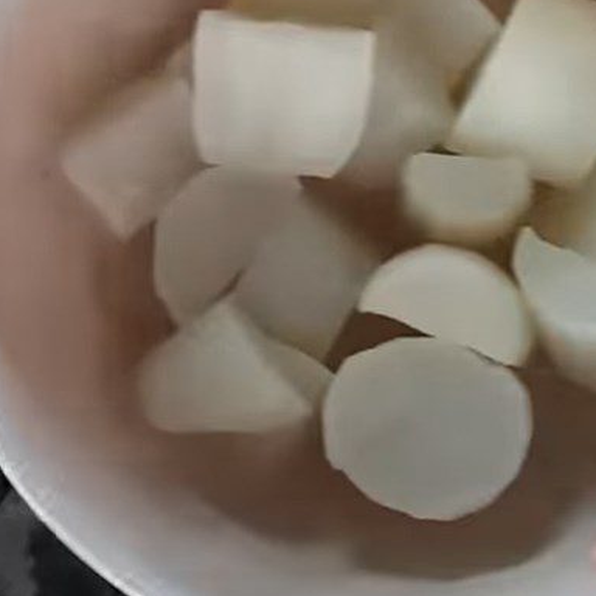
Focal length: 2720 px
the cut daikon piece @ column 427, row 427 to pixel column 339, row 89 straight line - 7.1 centimeters
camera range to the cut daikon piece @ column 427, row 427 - 55.0 centimeters
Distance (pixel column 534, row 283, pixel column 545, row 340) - 1.3 centimeters
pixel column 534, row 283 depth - 55.3 centimeters
